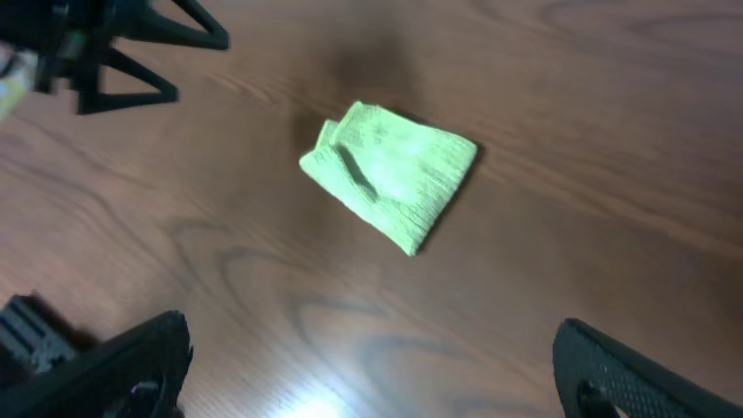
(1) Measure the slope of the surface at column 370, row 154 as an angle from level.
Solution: 10°
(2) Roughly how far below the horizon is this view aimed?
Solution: 64°
